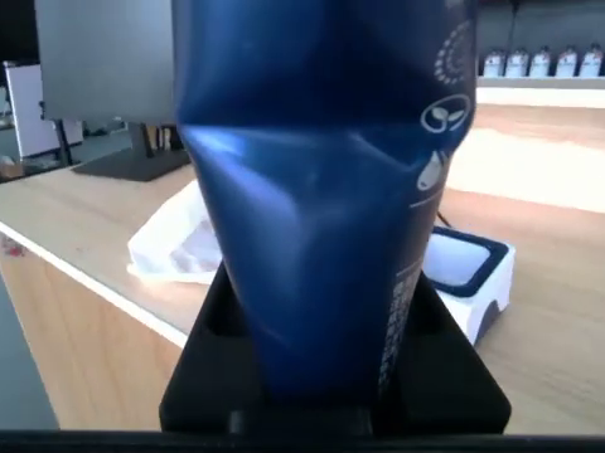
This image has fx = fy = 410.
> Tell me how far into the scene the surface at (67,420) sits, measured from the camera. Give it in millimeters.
1062
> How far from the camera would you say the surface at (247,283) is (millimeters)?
61
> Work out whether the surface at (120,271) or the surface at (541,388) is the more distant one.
surface at (120,271)
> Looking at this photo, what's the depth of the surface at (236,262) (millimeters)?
60
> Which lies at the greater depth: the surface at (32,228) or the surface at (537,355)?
surface at (32,228)
